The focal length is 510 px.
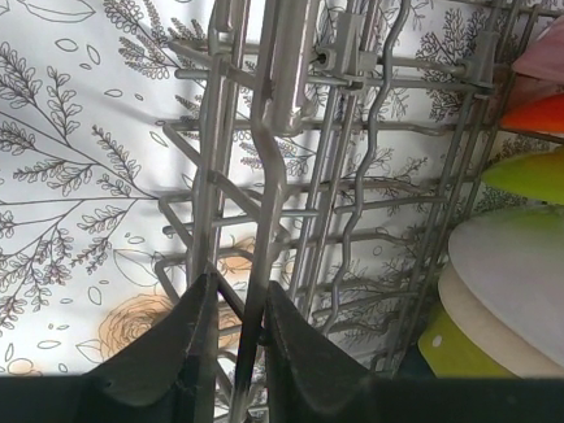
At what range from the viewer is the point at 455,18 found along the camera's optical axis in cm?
23.6

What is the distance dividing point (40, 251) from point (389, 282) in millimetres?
187

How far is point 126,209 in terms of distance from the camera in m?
0.193

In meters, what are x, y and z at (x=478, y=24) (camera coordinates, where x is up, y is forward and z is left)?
(0.087, 0.245, -0.091)

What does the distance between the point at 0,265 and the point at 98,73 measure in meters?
0.078

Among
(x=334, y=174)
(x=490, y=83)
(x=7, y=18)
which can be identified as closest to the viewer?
(x=7, y=18)

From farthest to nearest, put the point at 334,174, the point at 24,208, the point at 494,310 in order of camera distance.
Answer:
the point at 334,174, the point at 494,310, the point at 24,208

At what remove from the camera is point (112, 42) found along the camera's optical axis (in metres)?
0.165

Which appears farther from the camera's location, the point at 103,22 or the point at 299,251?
the point at 299,251

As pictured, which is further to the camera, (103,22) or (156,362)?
(103,22)

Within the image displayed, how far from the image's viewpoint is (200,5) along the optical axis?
0.175m

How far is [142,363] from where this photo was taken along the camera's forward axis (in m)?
0.081

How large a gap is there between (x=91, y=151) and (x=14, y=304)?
0.067 m

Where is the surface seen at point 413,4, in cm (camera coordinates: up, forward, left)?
(8.7, 22.1, -5.5)

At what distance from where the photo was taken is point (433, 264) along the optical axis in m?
0.298

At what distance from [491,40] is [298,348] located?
21.3 cm

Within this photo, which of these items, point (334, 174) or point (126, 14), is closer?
point (126, 14)

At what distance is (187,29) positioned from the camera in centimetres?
17.6

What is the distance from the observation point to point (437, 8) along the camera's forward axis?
0.229m

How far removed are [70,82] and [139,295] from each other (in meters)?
0.092

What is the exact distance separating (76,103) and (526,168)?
0.200m

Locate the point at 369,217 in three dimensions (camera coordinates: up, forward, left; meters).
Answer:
(-0.003, 0.261, -0.044)

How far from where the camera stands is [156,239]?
0.205 meters
